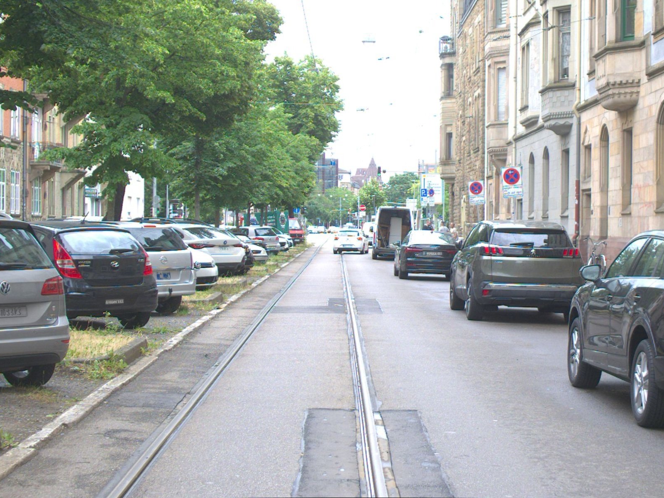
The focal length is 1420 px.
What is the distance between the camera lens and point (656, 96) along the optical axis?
3069 cm

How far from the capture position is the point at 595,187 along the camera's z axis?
38.2 metres

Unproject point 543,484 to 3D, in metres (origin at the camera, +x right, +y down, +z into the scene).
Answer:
(1.24, 1.37, 8.35)

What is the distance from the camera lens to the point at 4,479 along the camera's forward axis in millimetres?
8133

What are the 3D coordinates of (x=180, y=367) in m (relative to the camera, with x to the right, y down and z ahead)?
(-1.53, 1.20, 14.43)

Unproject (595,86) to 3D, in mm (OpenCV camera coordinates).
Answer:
(7111, -4348, 38230)

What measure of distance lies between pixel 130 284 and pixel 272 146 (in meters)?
32.5

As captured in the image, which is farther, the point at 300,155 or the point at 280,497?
the point at 300,155

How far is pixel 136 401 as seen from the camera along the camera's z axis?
11.9m

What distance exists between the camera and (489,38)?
66804 mm

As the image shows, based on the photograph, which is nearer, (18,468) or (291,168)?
(18,468)

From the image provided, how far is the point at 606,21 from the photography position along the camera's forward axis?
3740cm

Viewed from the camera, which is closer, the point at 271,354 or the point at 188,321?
the point at 271,354

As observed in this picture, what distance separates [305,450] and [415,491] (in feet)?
4.62

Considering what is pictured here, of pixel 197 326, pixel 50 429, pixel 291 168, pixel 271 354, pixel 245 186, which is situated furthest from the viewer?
pixel 291 168

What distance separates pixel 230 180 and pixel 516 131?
1176 cm

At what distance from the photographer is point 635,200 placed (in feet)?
109

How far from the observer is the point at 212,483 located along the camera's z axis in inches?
322

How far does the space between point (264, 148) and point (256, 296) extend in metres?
22.7

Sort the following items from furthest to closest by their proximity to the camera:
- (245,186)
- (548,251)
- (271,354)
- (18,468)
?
(245,186), (548,251), (271,354), (18,468)

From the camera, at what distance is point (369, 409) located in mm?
11571

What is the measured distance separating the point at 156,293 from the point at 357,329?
9.21 ft

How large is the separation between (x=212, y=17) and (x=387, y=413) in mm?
16902
